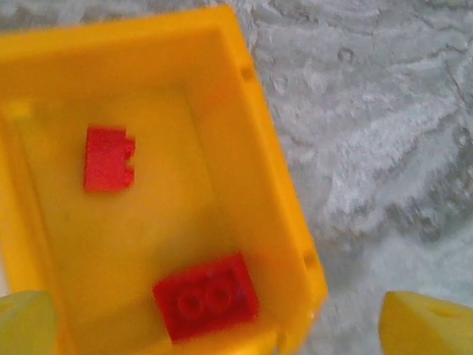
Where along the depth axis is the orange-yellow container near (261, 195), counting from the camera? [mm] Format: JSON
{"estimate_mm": 192}

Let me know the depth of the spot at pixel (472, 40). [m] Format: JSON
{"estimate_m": 0.350}

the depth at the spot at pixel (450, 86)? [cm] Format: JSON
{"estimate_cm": 33.4}

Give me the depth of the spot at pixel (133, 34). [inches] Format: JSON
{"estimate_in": 6.5}

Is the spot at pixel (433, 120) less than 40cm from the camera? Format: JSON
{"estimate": true}

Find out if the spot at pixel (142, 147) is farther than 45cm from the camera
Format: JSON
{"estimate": false}

